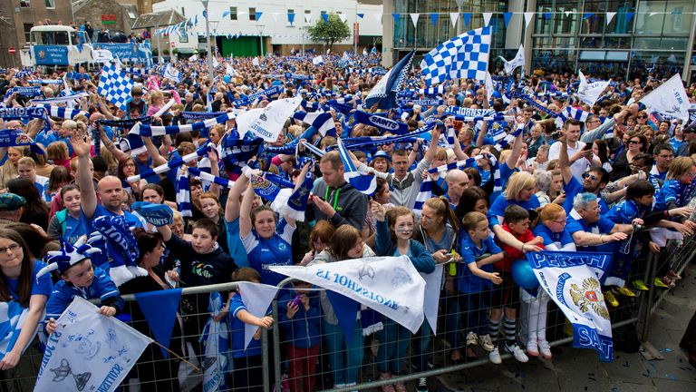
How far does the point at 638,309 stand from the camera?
5184 millimetres

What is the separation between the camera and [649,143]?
908cm

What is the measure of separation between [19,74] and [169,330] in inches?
901

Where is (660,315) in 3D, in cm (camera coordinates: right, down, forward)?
(353, 135, 579)

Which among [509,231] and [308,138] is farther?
[308,138]

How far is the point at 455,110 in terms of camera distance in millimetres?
8352

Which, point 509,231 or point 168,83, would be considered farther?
point 168,83

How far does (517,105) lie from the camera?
13367 mm

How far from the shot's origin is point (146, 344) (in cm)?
342

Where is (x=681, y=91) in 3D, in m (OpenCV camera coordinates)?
(6.34, -1.99, 9.76)

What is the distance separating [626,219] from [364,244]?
8.78 feet

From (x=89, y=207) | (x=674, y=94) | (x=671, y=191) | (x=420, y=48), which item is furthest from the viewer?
(x=420, y=48)

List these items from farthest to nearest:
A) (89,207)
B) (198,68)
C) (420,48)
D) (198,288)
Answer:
(420,48), (198,68), (89,207), (198,288)

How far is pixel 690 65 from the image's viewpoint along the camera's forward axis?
2670cm

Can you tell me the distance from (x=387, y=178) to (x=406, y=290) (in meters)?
2.21

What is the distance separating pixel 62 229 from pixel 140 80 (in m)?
18.9

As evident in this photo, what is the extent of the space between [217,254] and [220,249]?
2.8 inches

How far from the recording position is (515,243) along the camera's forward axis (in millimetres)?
4293

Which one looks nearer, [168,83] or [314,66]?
[168,83]

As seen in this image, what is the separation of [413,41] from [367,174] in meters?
36.9

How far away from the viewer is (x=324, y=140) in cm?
652

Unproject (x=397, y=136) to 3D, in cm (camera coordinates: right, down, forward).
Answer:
(61, -73, 632)

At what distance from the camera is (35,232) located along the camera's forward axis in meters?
3.97
